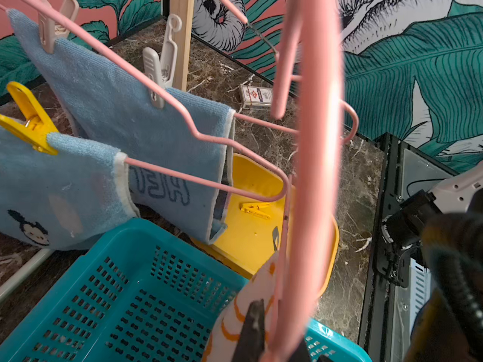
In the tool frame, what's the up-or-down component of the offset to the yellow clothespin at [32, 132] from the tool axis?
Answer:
up: 32 millimeters
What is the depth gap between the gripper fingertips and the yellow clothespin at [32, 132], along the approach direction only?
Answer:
97 millimeters
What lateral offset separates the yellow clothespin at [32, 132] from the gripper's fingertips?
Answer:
left: 154 millimeters
